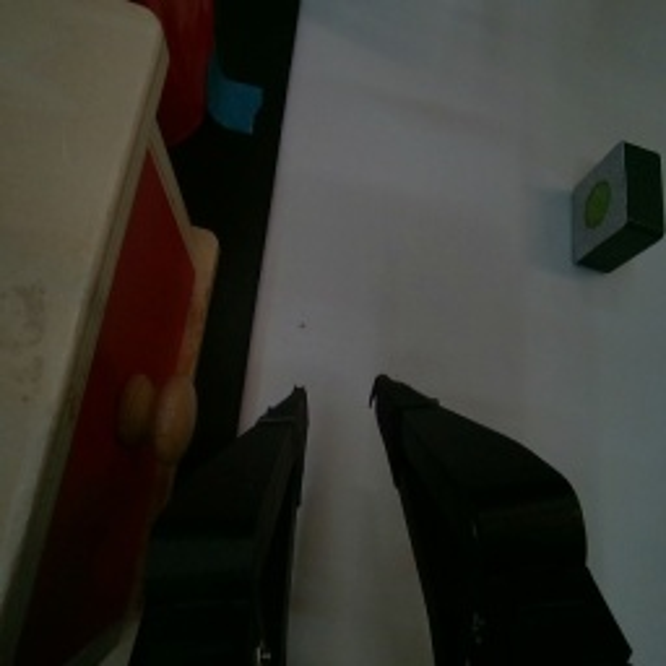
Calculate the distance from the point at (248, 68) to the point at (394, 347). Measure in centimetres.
13.6

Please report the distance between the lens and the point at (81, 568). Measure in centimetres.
10.9

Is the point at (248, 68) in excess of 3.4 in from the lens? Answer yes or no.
yes

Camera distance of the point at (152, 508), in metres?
0.159

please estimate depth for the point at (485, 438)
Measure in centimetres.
9.3

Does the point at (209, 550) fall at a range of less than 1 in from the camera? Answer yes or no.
no

